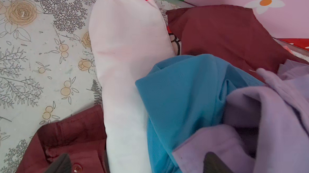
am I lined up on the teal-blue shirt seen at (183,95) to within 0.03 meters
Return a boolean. False
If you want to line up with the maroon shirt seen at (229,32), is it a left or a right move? Right.
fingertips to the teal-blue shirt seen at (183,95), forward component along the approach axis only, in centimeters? Approx. 8.4 centimeters.
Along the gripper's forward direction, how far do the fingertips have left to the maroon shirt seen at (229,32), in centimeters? Approx. 17.4 centimeters.
